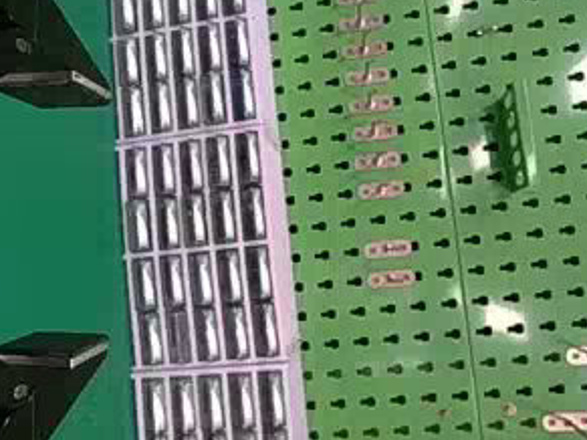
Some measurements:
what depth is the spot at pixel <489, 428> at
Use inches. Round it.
27 in.

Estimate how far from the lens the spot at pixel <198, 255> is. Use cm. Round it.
62 cm.

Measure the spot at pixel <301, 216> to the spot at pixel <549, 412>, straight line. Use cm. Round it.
50 cm.

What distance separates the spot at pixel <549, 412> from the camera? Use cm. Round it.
67 cm.

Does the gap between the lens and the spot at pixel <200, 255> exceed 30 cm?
Yes.

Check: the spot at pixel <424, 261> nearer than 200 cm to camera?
Yes.

